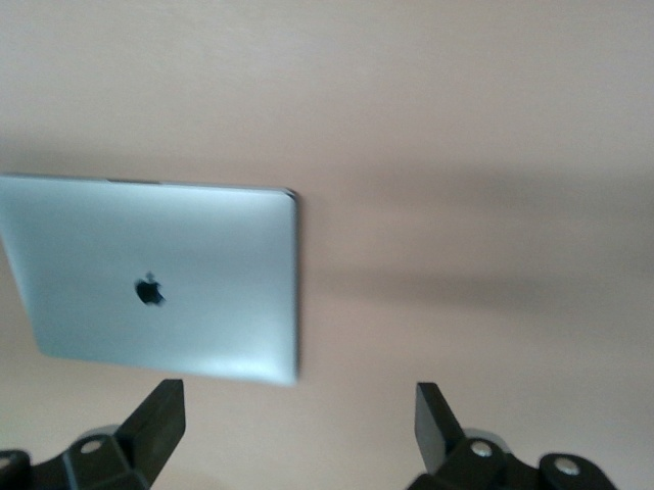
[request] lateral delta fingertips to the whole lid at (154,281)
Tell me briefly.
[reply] Just about 6.4 inches left.
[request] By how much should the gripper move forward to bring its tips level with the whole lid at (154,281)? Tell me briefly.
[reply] 9.3 inches ahead.
